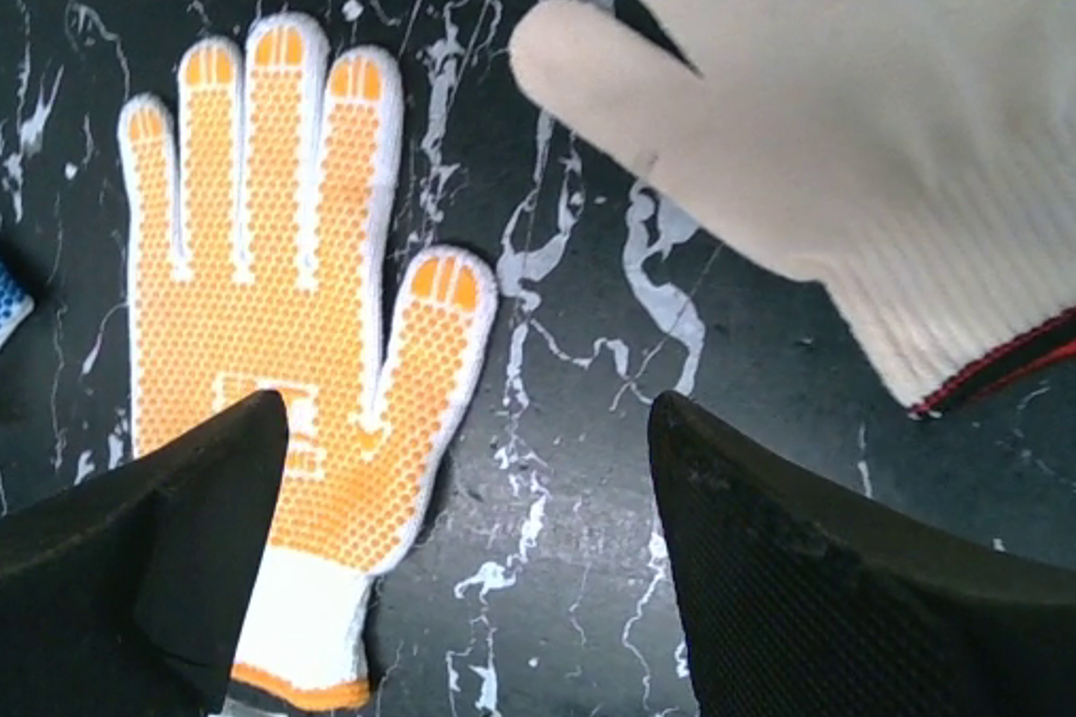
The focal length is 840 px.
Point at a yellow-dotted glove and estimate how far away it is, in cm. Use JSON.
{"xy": [259, 232], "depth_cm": 28.2}
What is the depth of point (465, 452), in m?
0.269
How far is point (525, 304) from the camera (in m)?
0.256
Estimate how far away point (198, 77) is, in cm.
28.4
